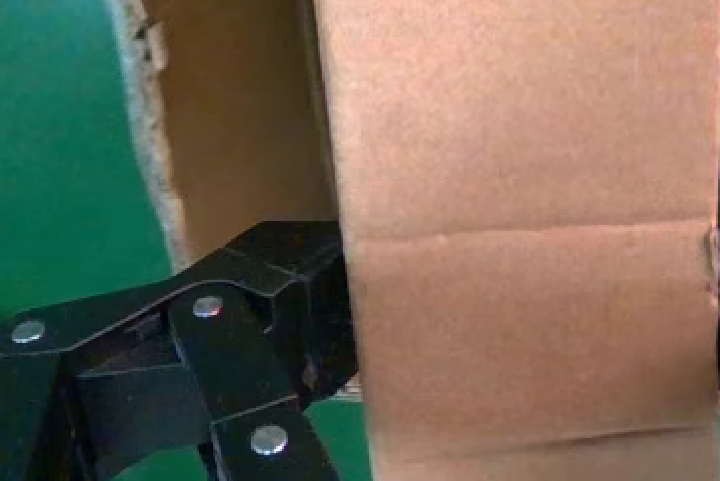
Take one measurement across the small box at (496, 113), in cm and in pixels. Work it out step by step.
Actual size ≈ 5.5 cm
Edge pixels: (328, 115), (718, 112)
Size in the image = √((718 - 328)² + (115 - 112)²) = 390 px
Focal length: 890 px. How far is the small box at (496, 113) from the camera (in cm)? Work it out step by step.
Distance from the camera = focal length × actual size / size in the image = 890 × 5.5 / 390 = 12.6 cm
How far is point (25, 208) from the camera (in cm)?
157.6
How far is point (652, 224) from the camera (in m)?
0.128
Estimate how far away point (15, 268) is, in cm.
164.7
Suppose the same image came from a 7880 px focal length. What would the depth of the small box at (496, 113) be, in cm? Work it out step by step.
Distance from the camera = focal length × actual size / size in the image = 7880 × 5.5 / 390 = 111.1 cm
